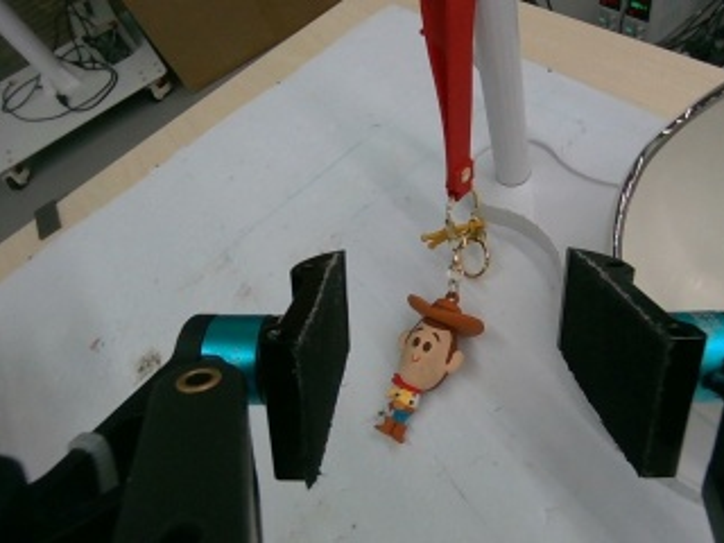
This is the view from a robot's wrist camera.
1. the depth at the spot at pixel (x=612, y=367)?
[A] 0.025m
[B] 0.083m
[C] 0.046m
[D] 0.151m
[B] 0.083m
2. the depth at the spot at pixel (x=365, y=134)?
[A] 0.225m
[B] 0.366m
[B] 0.366m
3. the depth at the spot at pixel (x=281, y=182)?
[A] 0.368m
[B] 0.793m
[A] 0.368m
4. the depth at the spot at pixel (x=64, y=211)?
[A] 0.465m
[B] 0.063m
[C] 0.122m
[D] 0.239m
[A] 0.465m
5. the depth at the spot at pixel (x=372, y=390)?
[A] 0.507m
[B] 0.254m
[B] 0.254m
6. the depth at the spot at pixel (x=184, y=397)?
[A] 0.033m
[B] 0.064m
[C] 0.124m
[B] 0.064m
